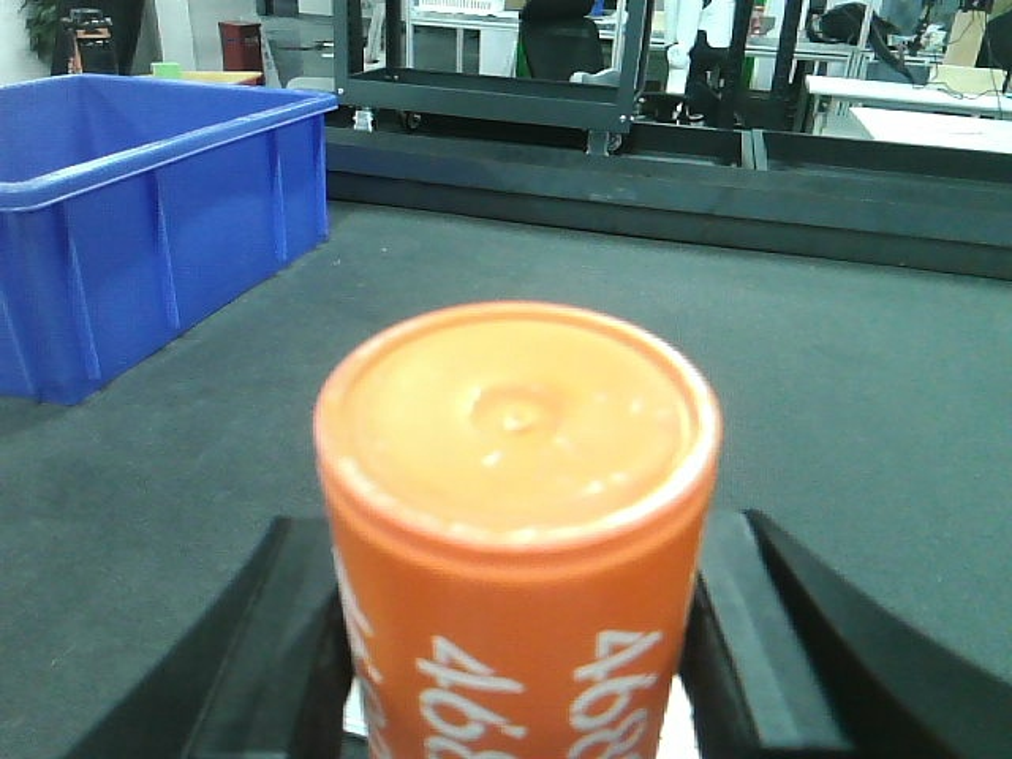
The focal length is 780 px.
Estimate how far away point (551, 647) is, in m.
0.077
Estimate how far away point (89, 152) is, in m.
0.963
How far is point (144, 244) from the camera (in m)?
0.630
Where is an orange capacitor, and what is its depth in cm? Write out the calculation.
Pixel: (513, 506)
Opposite edges: (331, 529), (702, 529)
Size in pixels = 702 − 331 = 371 px
True size ≈ 3.8 cm
Depth = focal length × true size / size in pixels = 780 × 3.8 / 371 = 8.0 cm
